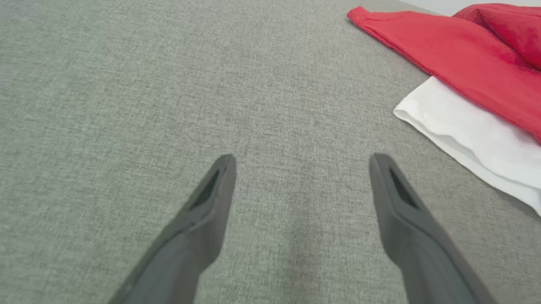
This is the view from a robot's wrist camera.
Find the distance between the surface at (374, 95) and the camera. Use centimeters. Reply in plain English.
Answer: The camera sees the surface at (374, 95) at a depth of 20.8cm.
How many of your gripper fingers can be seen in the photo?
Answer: Two of my gripper fingers can be seen.
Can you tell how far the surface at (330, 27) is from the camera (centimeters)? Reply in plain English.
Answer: The surface at (330, 27) sits 25.4cm from the camera.
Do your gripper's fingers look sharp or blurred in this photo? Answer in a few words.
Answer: Blurred and out of focus
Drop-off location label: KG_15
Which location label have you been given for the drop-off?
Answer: The drop-off location label is KG_15.
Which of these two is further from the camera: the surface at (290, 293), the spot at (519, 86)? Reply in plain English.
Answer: Of the surface at (290, 293) and the spot at (519, 86), the more distant from the viewpoint is the spot at (519, 86).
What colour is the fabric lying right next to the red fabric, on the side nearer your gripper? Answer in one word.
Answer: White
